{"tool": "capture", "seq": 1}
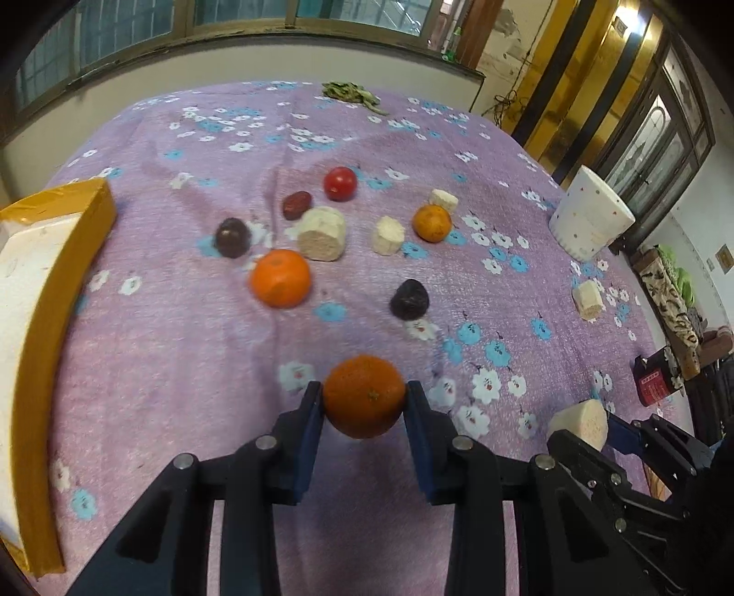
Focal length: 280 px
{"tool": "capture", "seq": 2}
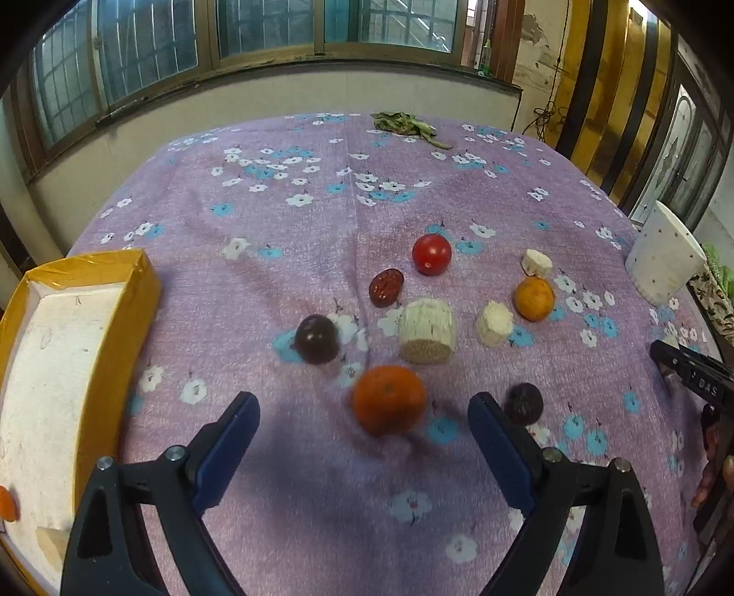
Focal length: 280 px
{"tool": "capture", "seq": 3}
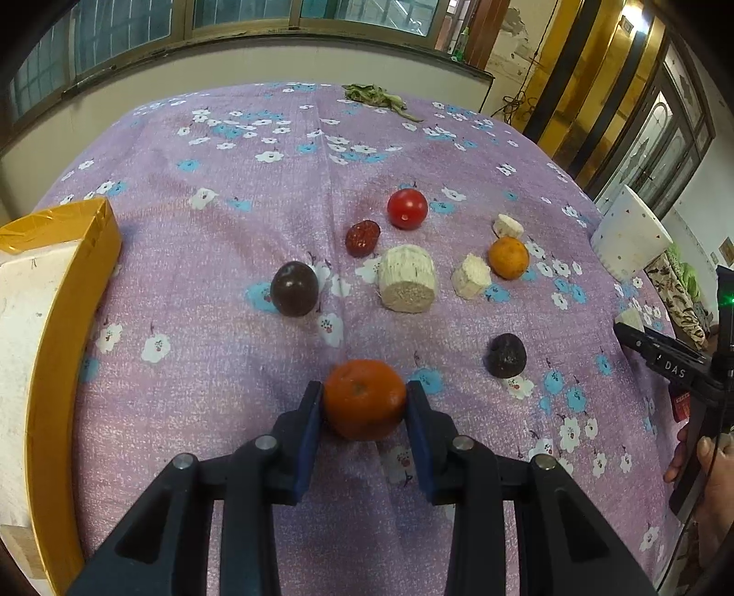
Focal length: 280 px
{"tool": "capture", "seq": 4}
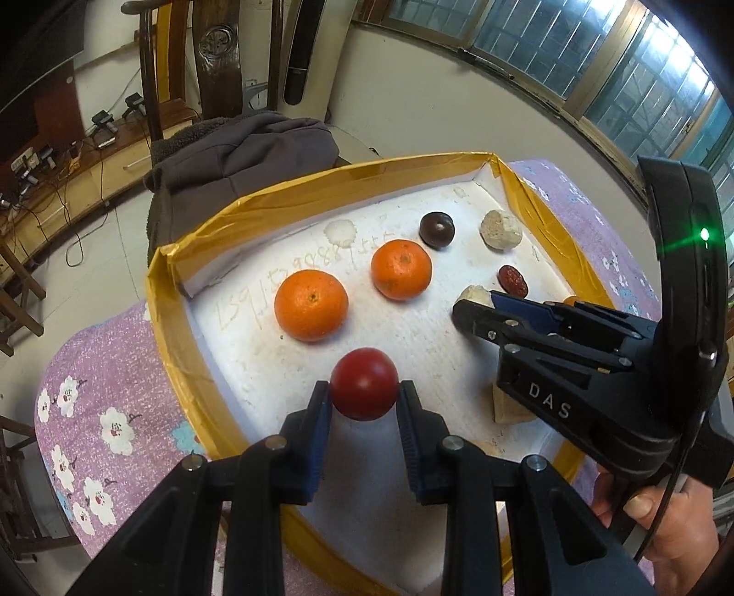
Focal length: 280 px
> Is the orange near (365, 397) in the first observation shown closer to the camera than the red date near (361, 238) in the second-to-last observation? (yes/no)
yes
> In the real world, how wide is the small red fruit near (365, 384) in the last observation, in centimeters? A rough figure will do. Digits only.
3
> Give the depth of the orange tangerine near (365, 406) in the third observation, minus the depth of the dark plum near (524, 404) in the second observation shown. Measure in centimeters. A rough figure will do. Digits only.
-3
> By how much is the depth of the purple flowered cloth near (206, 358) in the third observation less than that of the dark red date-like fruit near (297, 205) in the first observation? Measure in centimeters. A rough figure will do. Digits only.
7
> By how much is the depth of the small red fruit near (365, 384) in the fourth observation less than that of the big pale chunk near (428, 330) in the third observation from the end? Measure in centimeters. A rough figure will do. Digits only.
4
